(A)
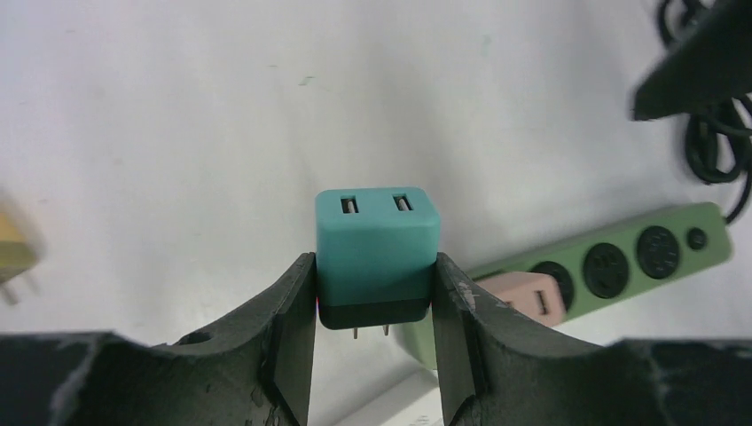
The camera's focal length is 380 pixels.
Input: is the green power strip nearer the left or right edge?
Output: right
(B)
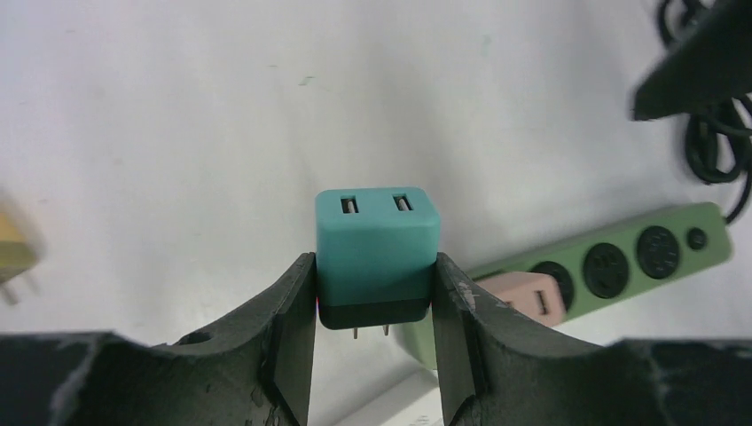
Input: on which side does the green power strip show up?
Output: right
